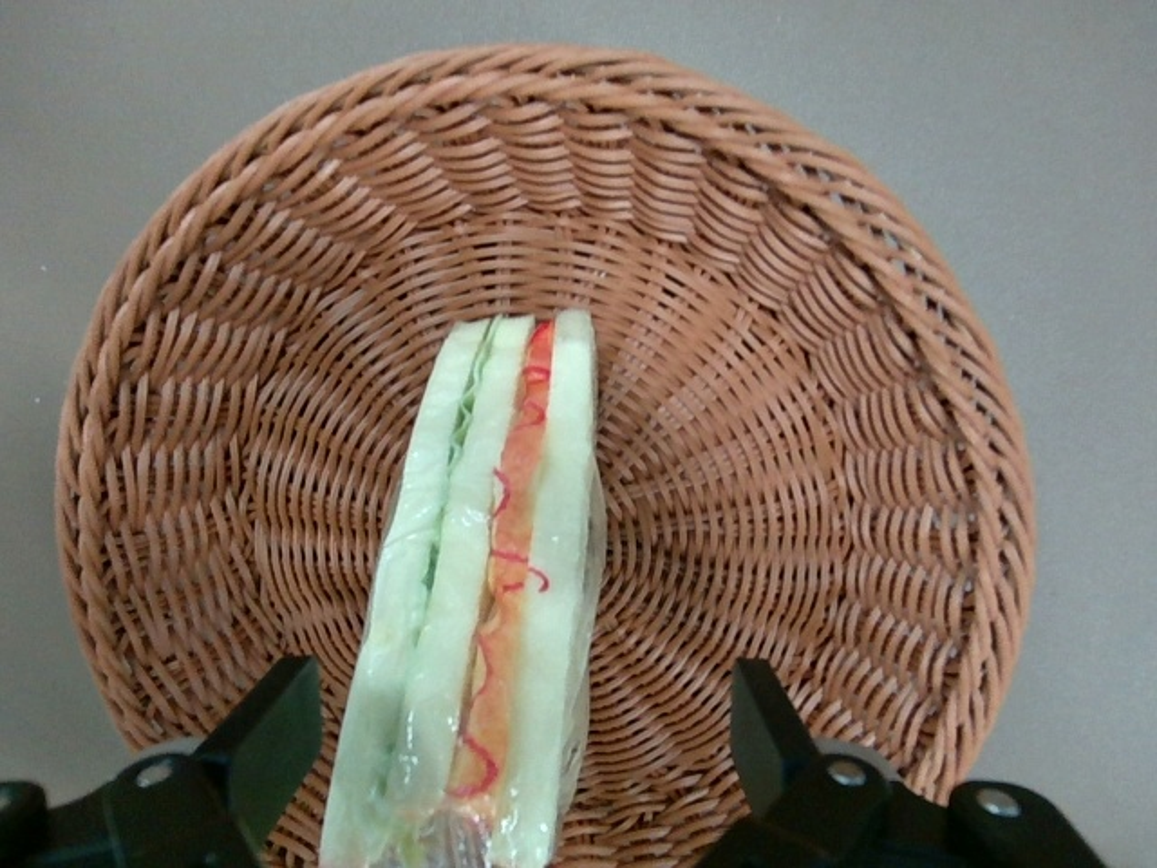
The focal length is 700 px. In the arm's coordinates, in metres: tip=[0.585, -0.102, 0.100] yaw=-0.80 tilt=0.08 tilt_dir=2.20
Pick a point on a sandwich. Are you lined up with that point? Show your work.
Sandwich: at (487, 599)
Where the gripper would land: (531, 667)
Offset right in the picture ≈ -0.010 m
Offset up in the picture ≈ 0.015 m
Picture right, in the arm's axes = (cos(yaw), sin(yaw)) = (cos(-0.80), sin(-0.80)) = (0.697, -0.717)
Picture up, in the arm's axes = (-sin(yaw), cos(yaw)) = (0.717, 0.697)
Move = offset right · picture right + offset up · picture up = -0.010 · (0.697, -0.717) + 0.015 · (0.717, 0.697) = (0.004, 0.018) m
Target = tip + move = (0.585, -0.102) + (0.004, 0.018) = (0.589, -0.084) m
Length of the move = √(0.004² + 0.018²) = 0.018 m
Lined up (within 0.02 m)? 0.018 < 0.02, so yes
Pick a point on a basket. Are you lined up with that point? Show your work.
Basket: at (814, 436)
Where the gripper would land: (531, 667)
Offset right in the picture ≈ 0.085 m
Offset up in the picture ≈ 0.042 m
Picture right, in the arm's axes = (cos(yaw), sin(yaw)) = (cos(-0.80), sin(-0.80)) = (0.697, -0.717)
Picture up, in the arm's axes = (-sin(yaw), cos(yaw)) = (0.717, 0.697)
Move = offset right · picture right + offset up · picture up = 0.085 · (0.697, -0.717) + 0.042 · (0.717, 0.697) = (0.089, -0.032) m
Target = tip + move = (0.585, -0.102) + (0.089, -0.032) = (0.674, -0.134) m
Length of the move = √(0.089² + (-0.032)²) = 0.095 m
Lined up (within 0.02 m)? 0.095 ≥ 0.02, so no
